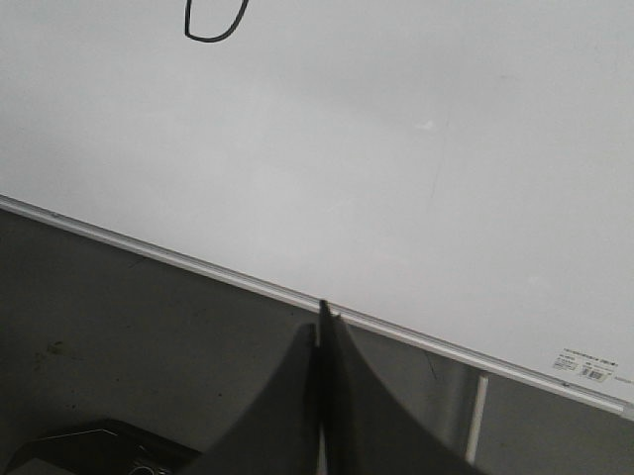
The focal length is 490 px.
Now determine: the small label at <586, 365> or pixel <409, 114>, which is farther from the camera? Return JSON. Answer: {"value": "small label at <586, 365>"}
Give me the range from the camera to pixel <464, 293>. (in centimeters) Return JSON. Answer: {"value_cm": 43.5}
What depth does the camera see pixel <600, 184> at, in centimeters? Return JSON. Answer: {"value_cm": 35.0}
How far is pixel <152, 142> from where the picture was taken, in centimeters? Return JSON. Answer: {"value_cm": 43.5}
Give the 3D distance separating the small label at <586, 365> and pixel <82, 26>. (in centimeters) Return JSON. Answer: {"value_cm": 51.9}
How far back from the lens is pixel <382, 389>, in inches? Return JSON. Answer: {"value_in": 3.3}
